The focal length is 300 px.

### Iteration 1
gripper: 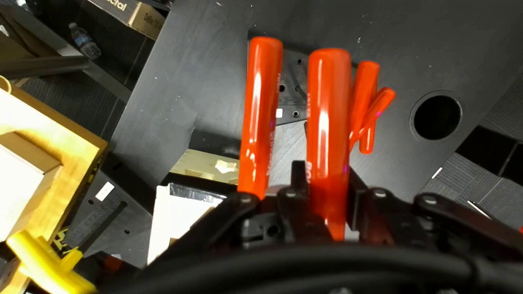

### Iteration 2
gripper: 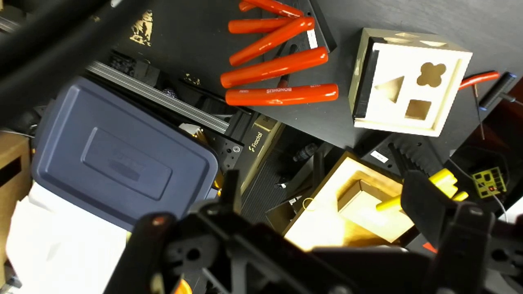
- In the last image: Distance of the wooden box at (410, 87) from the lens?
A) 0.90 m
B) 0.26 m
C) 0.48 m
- C) 0.48 m
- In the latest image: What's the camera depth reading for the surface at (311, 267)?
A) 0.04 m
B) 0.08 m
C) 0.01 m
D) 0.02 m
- B) 0.08 m
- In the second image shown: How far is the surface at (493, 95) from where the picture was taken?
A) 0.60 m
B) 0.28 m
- A) 0.60 m
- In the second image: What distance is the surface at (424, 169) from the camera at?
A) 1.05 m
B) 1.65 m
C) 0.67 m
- C) 0.67 m
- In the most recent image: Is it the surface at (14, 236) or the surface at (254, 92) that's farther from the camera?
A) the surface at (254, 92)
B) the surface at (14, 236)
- B) the surface at (14, 236)
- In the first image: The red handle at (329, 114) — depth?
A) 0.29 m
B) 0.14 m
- B) 0.14 m
